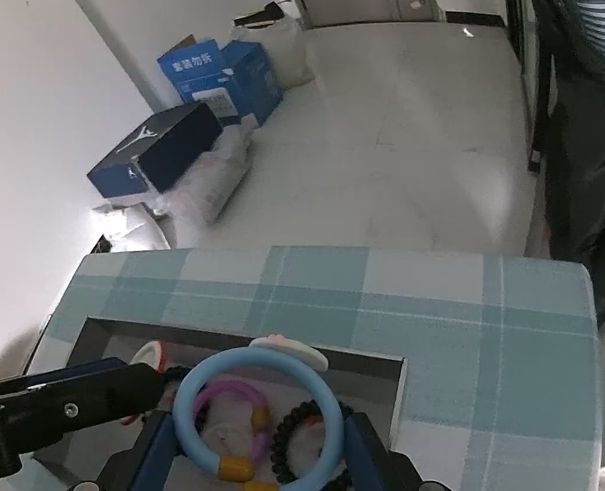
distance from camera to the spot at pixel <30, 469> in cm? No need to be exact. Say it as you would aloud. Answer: nineteen centimetres
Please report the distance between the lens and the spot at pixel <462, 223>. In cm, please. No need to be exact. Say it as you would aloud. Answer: seventy-eight centimetres
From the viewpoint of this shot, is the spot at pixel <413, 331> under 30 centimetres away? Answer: yes
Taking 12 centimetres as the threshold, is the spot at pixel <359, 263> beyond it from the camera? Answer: yes
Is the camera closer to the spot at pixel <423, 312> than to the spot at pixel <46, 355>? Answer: yes
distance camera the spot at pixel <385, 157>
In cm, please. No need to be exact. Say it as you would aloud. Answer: one hundred centimetres
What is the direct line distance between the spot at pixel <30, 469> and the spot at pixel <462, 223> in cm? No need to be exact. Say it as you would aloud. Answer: eighty-seven centimetres
